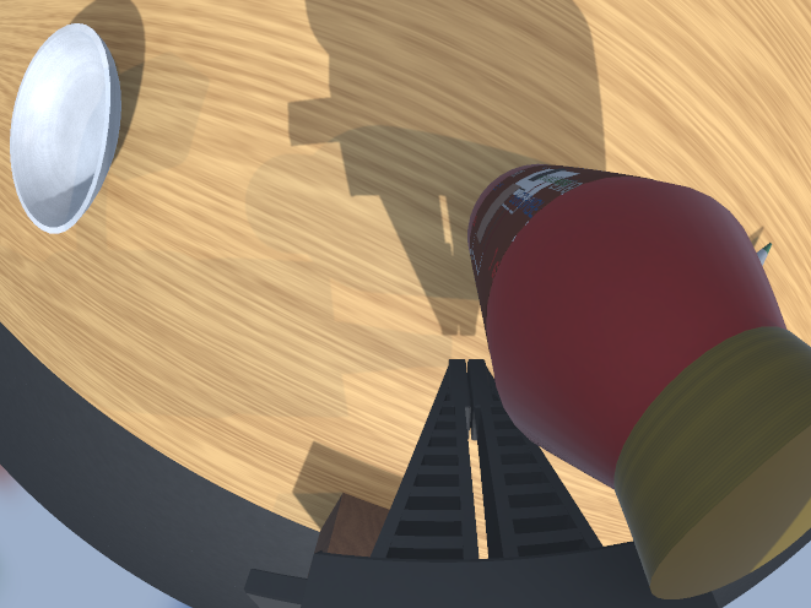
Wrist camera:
To reach the bowl at <79, 135>, the hand has to go left.
Ignoring sideways offset, the bowl at <79, 135> is ahead of the fingertips along the gripper's axis by 1.7 cm.
To line the gripper up with the bottle at <631, 331>, it should move 1.1 cm right and 5.8 cm up.
The straight-line distance between the gripper tips and the point at <36, 282> is 27.3 cm.
To line up with the point at <242, 316>, the gripper must shift left.
In the wrist camera view, aligning the jaws with the point at <400, 410> takes a move of 2.7 cm left and 3.0 cm down.
